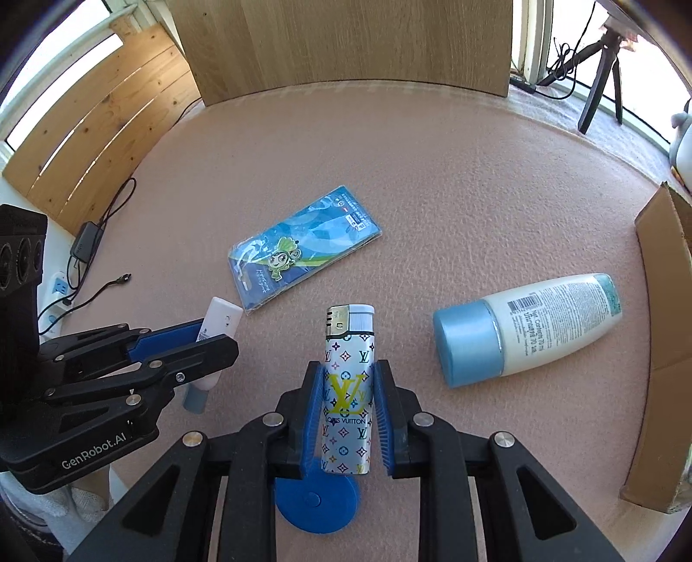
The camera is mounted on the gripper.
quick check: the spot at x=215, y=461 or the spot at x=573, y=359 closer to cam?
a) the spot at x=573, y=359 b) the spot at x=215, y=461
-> b
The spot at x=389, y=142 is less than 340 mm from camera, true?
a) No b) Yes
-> b
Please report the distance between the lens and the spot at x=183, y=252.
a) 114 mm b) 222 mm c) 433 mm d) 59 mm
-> b
